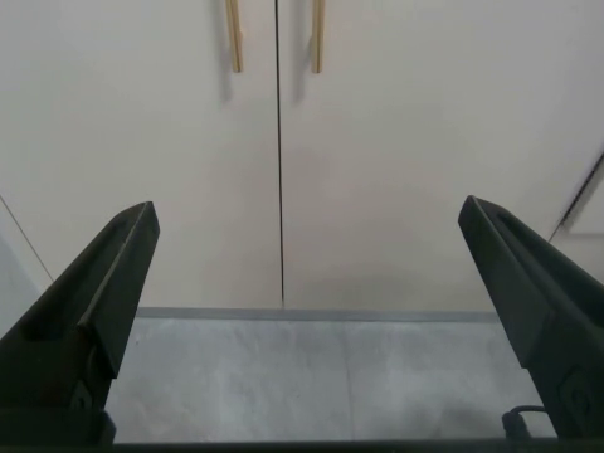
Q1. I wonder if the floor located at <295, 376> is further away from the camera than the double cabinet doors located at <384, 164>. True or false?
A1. True

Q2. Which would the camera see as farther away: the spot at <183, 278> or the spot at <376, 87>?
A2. The spot at <183, 278>

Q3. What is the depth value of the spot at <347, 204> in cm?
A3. 56.2 cm

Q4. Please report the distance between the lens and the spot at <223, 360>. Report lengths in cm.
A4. 76.4 cm

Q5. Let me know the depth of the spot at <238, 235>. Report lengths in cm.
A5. 59.8 cm

